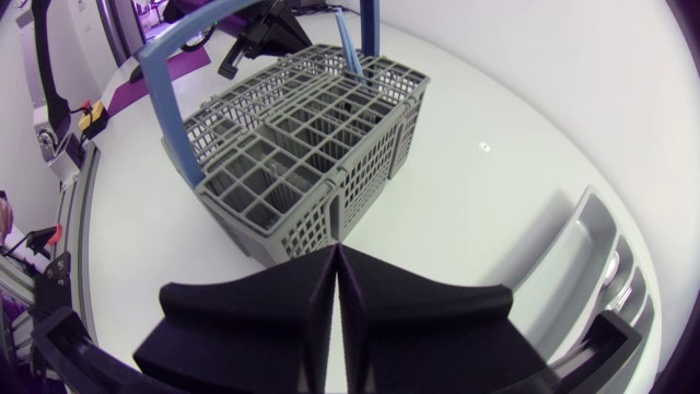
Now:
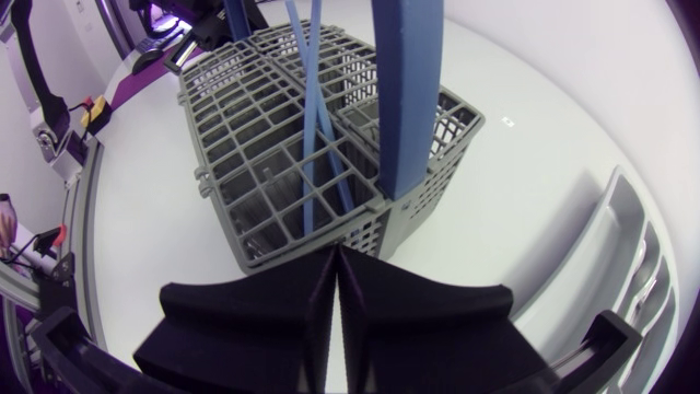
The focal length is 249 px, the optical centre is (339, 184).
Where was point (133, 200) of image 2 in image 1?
[131, 204]
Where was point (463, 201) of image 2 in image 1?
[438, 218]
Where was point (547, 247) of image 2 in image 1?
[518, 261]
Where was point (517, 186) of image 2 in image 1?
[491, 205]
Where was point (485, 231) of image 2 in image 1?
[458, 245]
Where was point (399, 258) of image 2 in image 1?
hidden
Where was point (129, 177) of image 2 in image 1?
[127, 181]
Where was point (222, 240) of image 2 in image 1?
[217, 245]
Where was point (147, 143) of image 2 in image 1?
[145, 150]
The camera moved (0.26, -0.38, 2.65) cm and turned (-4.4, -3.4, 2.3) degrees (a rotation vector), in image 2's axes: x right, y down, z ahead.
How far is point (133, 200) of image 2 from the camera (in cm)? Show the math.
Same point in image 1: (131, 204)
Lens distortion: too large to triangulate
Depth ≈ 25.9 cm
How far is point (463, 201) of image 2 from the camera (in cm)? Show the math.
Same point in image 1: (438, 218)
Lens distortion: too large to triangulate
Depth ≈ 22.7 cm
